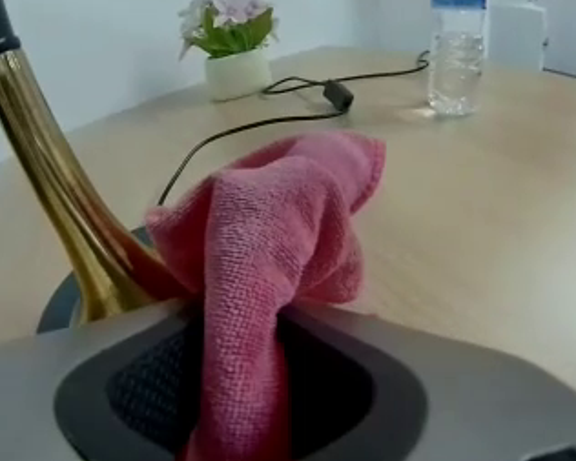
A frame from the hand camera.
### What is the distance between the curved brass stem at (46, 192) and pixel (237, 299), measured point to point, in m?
0.091 m

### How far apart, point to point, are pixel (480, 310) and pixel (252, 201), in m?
0.143 m

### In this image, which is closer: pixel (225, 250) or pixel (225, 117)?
pixel (225, 250)

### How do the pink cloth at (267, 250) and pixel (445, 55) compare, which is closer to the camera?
the pink cloth at (267, 250)

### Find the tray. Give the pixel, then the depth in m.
I'd need a view that shows the tray, and this one doesn't.

